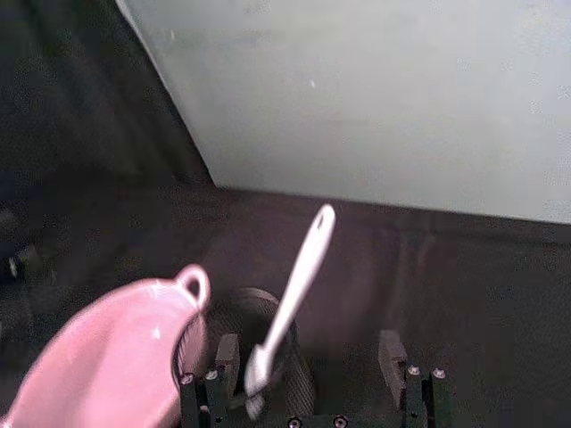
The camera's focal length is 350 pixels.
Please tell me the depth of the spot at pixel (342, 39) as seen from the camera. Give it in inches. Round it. It's about 25 inches away.
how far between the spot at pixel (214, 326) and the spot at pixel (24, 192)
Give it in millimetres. Around 779 millimetres, point to point.
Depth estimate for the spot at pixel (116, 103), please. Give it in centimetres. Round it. It's about 88 centimetres away.
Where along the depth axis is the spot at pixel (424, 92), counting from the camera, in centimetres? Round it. Maybe 64 centimetres.
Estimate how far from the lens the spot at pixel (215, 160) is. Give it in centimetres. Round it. The depth is 104 centimetres.
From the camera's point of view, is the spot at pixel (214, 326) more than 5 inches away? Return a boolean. True
